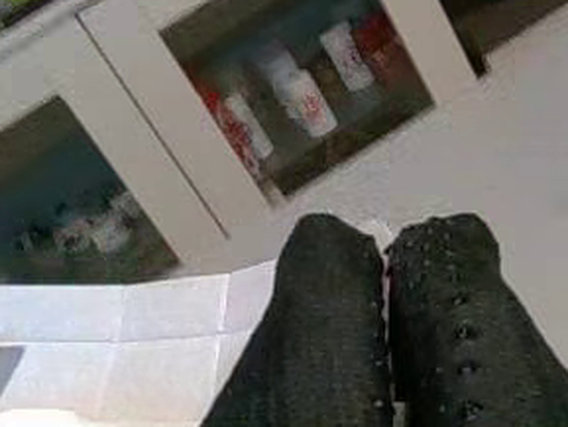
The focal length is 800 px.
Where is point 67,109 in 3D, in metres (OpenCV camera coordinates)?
(-0.235, -0.114, 0.876)

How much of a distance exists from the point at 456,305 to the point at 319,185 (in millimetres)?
437

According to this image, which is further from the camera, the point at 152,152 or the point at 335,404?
the point at 152,152

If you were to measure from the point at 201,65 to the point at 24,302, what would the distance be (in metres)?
0.76

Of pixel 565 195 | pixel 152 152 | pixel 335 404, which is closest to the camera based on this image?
pixel 335 404

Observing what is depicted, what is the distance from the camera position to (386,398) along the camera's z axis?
66 millimetres

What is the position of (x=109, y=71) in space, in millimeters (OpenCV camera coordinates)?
(-189, -153, 864)

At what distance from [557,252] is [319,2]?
0.66 metres

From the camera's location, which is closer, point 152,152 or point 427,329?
point 427,329

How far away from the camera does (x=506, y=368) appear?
0.218 feet

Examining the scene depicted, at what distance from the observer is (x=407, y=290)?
0.277ft

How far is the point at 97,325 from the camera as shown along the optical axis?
0.520 feet

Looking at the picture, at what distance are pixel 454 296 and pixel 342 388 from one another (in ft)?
0.06

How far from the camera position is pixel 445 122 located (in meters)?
0.48

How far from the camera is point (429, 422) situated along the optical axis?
6.6 cm

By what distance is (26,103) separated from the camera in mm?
862

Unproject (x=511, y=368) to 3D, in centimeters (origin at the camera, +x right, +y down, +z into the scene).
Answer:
(1.9, 1.3, 6.6)

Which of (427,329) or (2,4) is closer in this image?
(427,329)

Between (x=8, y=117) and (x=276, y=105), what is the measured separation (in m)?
0.30

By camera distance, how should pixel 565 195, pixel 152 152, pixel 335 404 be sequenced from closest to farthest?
pixel 335 404
pixel 565 195
pixel 152 152

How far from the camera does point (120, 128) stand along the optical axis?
88.1cm

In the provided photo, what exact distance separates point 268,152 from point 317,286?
2.909 ft

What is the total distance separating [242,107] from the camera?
0.94 m
